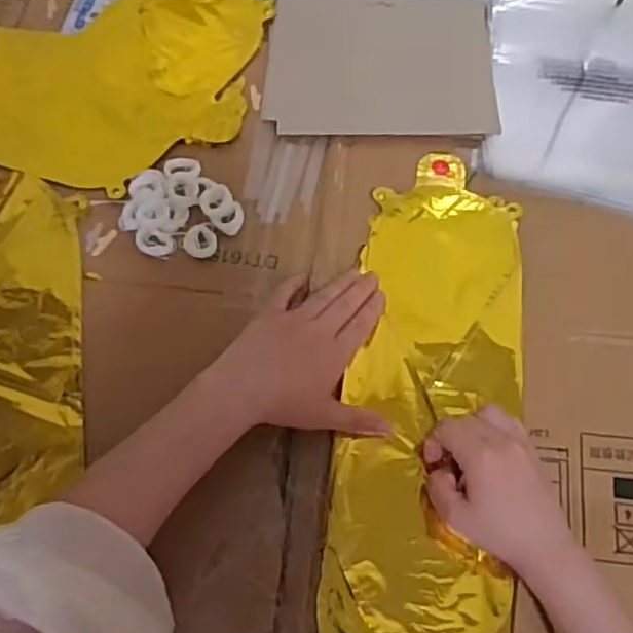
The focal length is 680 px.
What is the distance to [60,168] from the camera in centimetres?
57.7

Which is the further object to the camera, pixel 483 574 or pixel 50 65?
pixel 50 65

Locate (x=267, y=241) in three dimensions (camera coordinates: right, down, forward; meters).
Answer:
(-0.039, -0.060, 0.557)

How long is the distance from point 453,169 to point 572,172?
306mm

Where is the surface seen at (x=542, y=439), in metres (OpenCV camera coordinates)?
(0.167, 0.091, 0.493)

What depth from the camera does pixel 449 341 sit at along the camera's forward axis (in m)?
0.514

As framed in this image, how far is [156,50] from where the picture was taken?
647mm

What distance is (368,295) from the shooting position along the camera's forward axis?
0.526m

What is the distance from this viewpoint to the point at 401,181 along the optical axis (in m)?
0.586

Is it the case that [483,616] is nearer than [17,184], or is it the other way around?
[483,616]

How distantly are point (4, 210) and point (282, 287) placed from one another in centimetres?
23.5

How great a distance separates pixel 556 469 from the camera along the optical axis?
0.483 meters

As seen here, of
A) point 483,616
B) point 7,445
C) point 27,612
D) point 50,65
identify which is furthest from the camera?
point 50,65

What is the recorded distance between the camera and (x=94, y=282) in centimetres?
53.8

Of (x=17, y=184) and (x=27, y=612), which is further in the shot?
(x=17, y=184)

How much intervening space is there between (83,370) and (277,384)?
0.532ft

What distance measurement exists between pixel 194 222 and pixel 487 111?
0.278m

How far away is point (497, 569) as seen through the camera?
44.5 cm

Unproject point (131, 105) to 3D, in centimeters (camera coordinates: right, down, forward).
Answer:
(-16.3, -18.5, 61.5)

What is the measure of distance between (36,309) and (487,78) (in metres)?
0.439

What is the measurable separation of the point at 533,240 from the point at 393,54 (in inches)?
8.93

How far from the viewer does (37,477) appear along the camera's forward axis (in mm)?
477

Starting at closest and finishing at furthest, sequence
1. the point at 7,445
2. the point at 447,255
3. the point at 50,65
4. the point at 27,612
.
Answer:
the point at 27,612 → the point at 7,445 → the point at 447,255 → the point at 50,65
